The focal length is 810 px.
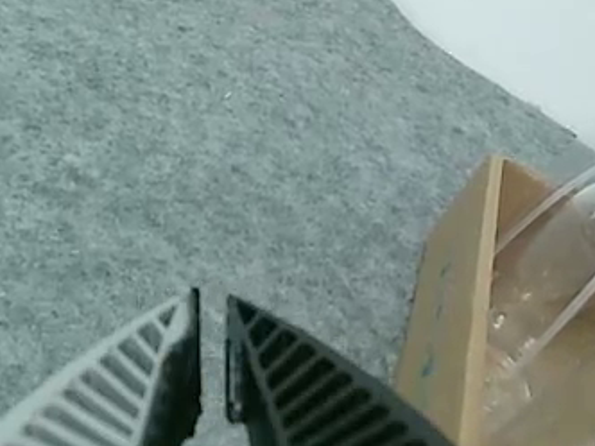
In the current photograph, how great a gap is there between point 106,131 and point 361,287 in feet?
0.33

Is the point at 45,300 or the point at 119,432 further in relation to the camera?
the point at 45,300

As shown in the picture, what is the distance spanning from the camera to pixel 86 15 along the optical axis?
302 mm

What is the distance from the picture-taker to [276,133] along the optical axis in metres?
0.30

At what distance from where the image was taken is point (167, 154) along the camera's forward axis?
0.27 metres

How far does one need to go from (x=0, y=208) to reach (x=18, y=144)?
1.02 inches

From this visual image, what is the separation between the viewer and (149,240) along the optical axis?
251 millimetres

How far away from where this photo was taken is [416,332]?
0.27 m

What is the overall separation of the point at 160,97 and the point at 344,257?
0.09m

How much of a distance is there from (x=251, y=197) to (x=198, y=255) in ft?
0.11

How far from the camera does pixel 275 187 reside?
0.28m

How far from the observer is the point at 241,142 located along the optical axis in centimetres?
29.0

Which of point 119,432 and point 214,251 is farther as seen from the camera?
point 214,251

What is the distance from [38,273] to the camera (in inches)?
9.10

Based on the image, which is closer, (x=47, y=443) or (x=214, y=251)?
(x=47, y=443)

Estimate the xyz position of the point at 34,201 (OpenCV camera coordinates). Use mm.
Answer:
(-79, -7, 245)

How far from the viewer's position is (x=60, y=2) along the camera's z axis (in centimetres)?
30.0

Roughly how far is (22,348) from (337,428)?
139 mm

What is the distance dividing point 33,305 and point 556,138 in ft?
0.91

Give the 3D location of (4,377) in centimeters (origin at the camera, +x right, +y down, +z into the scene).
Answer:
(-7.5, 4.0, 21.1)

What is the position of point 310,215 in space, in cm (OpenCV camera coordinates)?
(0.5, -0.2, 28.1)
